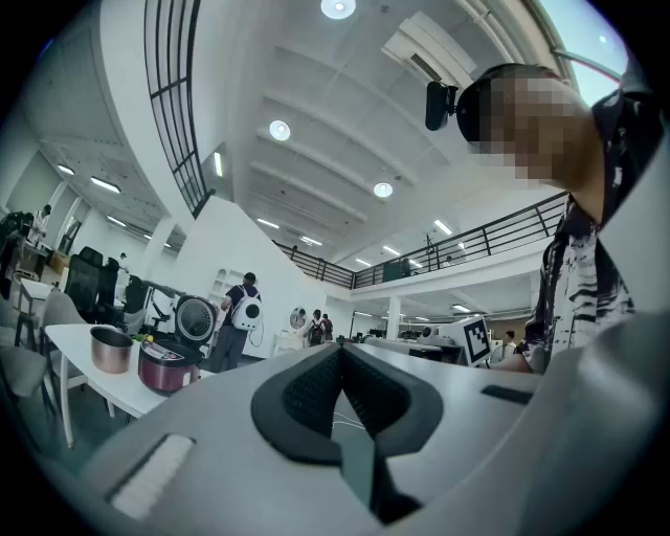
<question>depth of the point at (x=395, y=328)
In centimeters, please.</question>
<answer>410.1 centimeters</answer>
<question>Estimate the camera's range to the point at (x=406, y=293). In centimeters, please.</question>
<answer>409.7 centimeters</answer>
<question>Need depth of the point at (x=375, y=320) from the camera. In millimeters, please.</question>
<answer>9367 millimeters</answer>
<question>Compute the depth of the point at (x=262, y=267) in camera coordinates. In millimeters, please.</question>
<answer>3713 millimeters</answer>
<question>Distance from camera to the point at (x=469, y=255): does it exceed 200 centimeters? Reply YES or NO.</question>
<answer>YES</answer>
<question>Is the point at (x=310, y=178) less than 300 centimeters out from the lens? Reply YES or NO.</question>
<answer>NO</answer>
